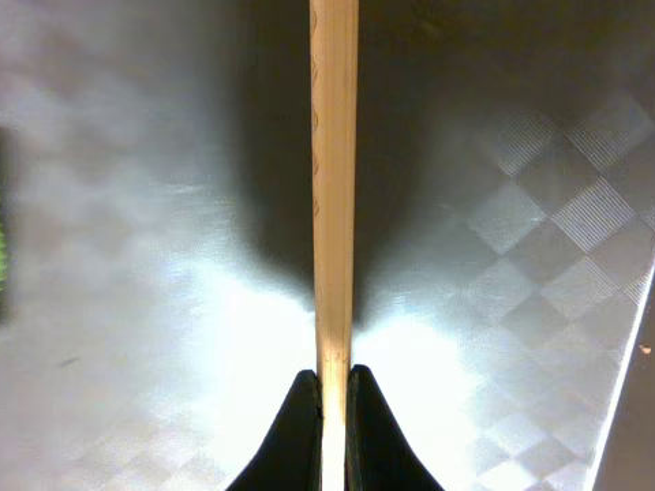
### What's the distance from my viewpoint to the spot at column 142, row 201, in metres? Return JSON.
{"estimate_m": 0.099}

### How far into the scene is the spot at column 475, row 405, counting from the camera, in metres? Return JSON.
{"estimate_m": 0.116}

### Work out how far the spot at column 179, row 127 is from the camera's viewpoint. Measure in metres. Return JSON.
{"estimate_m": 0.091}

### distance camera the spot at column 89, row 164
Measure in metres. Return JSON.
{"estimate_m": 0.096}

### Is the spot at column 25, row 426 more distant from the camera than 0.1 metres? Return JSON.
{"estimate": true}

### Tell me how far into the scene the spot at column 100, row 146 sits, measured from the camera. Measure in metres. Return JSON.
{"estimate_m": 0.094}

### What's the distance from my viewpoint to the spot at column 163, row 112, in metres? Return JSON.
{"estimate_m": 0.090}

